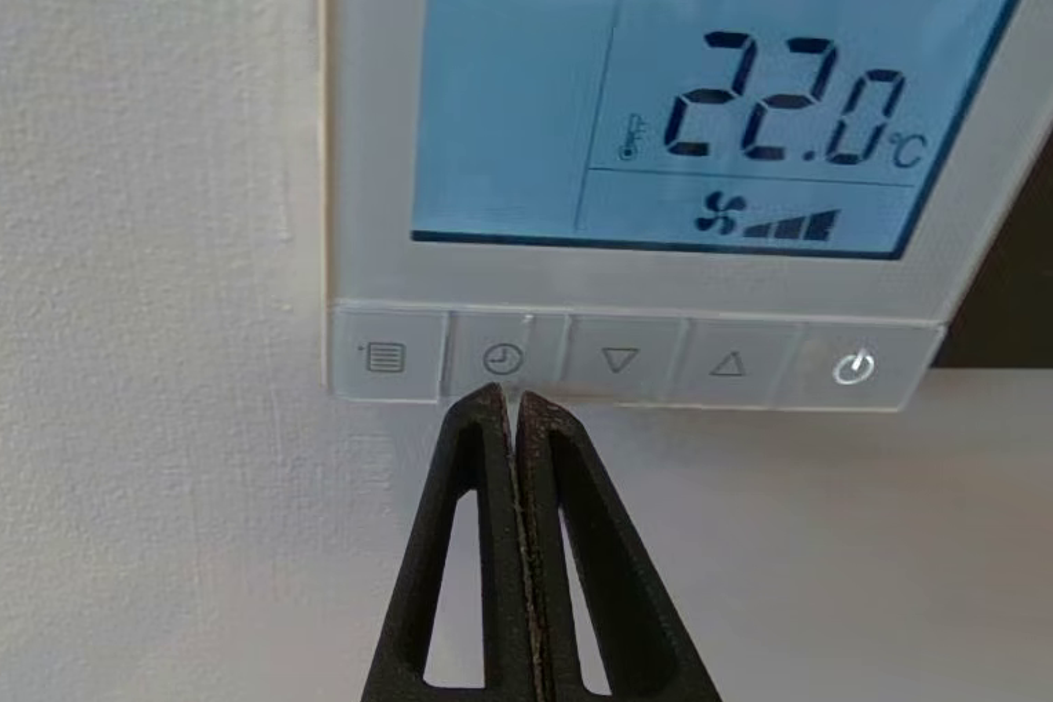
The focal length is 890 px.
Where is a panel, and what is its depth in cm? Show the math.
Pixel: (658, 284)
Edges: (327, 175), (1026, 175)
Apparent span = 1026 - 327 = 699 px
Physical span ≈ 8.6 cm
Depth = focal length · physical span / apparent span = 890 · 8.6 / 699 = 10.9 cm
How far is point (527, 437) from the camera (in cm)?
11.4
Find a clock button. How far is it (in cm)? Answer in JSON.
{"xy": [502, 359], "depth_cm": 11.9}
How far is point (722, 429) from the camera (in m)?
0.152
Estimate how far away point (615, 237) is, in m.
0.111
